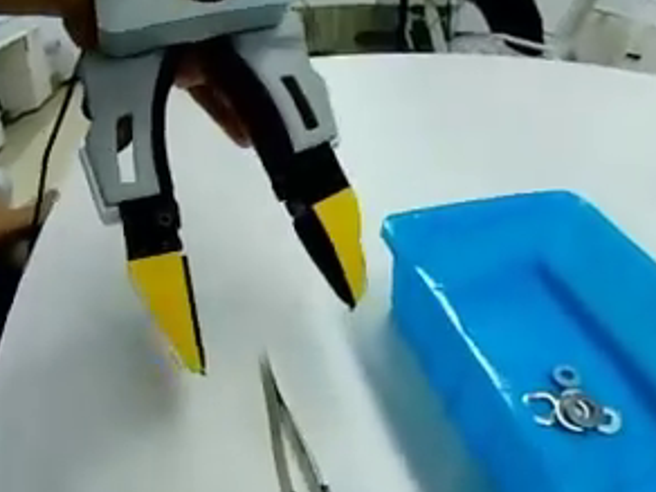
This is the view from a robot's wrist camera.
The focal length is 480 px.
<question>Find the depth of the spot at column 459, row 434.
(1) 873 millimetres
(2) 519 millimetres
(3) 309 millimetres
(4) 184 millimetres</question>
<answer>4</answer>
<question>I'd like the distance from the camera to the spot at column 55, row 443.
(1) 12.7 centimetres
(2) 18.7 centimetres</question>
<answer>2</answer>
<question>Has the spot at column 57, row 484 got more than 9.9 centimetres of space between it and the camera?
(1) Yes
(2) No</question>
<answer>1</answer>
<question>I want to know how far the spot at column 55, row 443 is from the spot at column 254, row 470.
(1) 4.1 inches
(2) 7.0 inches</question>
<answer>1</answer>
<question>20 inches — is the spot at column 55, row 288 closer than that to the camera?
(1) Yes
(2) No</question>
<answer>1</answer>
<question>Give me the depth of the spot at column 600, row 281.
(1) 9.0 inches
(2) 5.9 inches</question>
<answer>1</answer>
